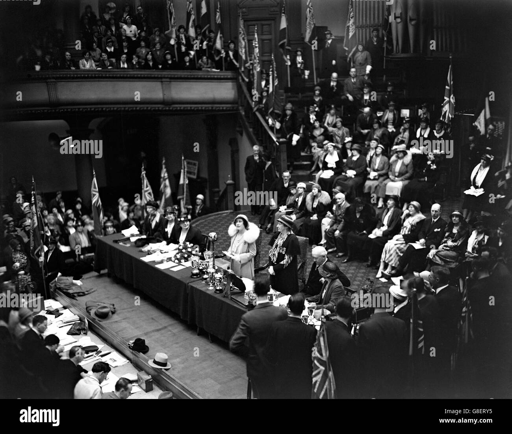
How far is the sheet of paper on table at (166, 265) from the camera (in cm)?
908.2
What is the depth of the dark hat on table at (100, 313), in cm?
910.2
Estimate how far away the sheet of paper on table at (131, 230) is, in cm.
1096.1
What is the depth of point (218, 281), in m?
7.82
